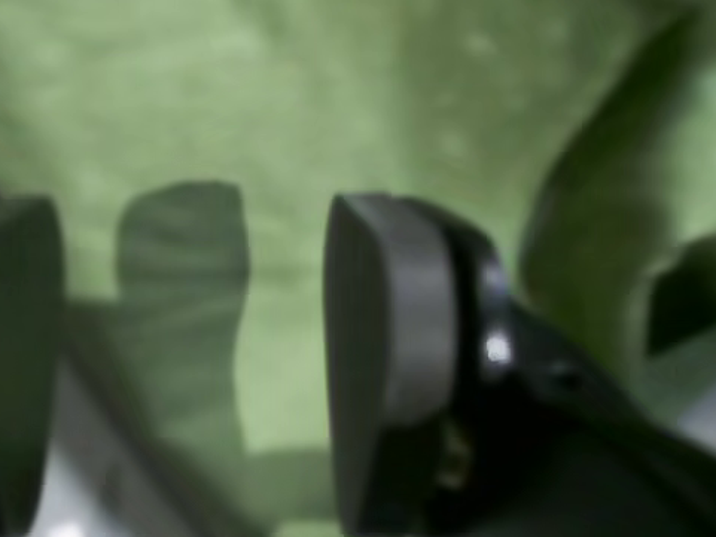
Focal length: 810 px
Prompt: the camera and point x=529, y=36 less than 20 inches apart?
Response: yes

Prompt: the camera and point x=558, y=454 less than 2 inches apart?
Response: no

Prompt: the camera and point x=329, y=170 less than 5 inches apart?
Response: no

Prompt: the camera and point x=225, y=411 less than 20 inches apart?
Response: yes

Prompt: the camera and point x=60, y=521 less than 10 inches apart?
Response: yes

Prompt: the camera and point x=14, y=482 less than 5.1 inches apart?
Response: yes

